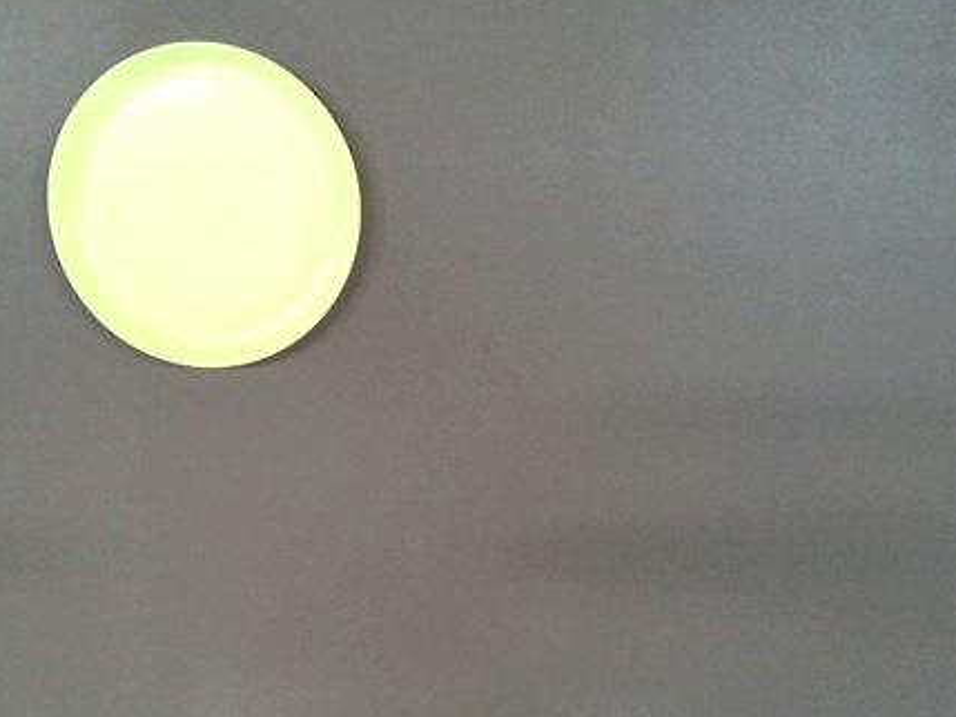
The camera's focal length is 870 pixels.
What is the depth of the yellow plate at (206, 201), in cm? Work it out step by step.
True size ≈ 18.8 cm
Opposite edges: (205, 43), (205, 368)
Size in pixels = 368 - 43 = 325 px
Distance = focal length · true size / size in pixels = 870 · 18.8 / 325 = 50.3 cm
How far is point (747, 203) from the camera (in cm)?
51.9
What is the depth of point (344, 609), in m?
0.606
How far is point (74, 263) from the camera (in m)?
0.526
